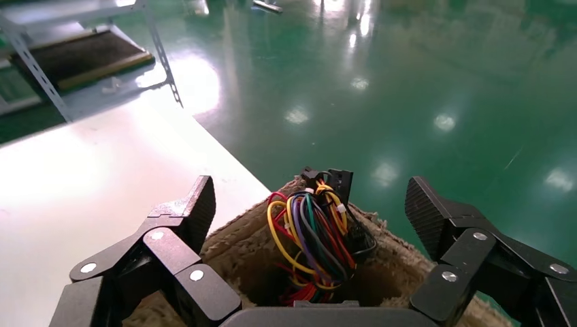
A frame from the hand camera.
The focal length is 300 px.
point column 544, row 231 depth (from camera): 128 cm
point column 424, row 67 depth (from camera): 236 cm
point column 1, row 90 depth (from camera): 202 cm
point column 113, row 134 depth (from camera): 70 cm
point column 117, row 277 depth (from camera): 9 cm
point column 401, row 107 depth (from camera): 197 cm
